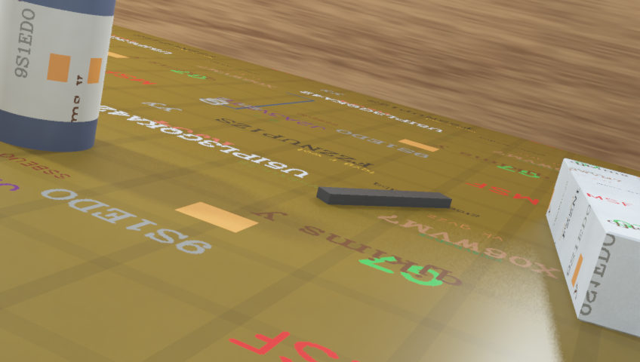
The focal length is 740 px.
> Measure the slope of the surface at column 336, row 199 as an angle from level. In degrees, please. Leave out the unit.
90
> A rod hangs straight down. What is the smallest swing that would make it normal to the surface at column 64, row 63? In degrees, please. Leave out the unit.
90
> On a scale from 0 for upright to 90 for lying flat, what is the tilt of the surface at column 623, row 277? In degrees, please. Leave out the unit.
0
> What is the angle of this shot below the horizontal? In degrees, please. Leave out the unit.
14
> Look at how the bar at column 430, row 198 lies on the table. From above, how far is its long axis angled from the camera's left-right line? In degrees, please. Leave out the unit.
33
